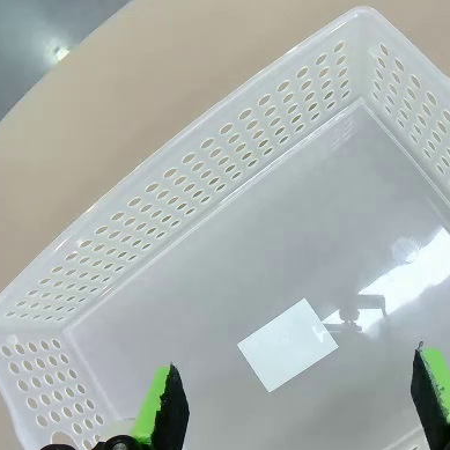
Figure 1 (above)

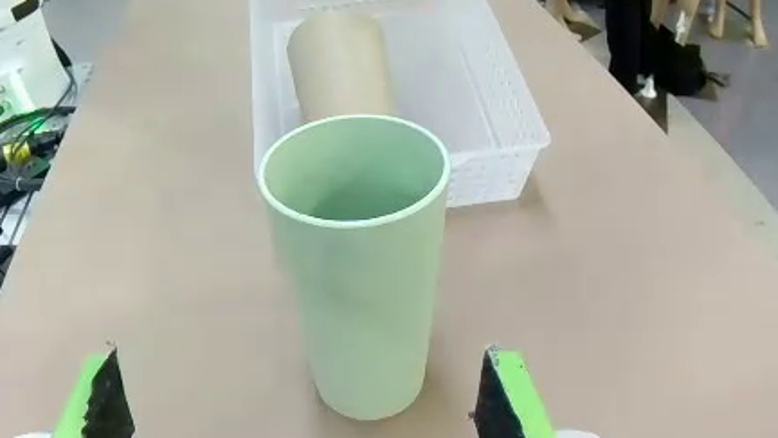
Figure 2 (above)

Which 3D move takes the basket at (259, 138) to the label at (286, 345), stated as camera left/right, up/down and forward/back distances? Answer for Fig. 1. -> Right: 0.6 in, down: 4.6 in, forward: 0.5 in
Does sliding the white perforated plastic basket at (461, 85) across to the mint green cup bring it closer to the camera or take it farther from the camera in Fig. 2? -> Closer
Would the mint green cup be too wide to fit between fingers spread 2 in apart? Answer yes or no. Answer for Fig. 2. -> Yes
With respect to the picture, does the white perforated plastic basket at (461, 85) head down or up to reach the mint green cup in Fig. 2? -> Down
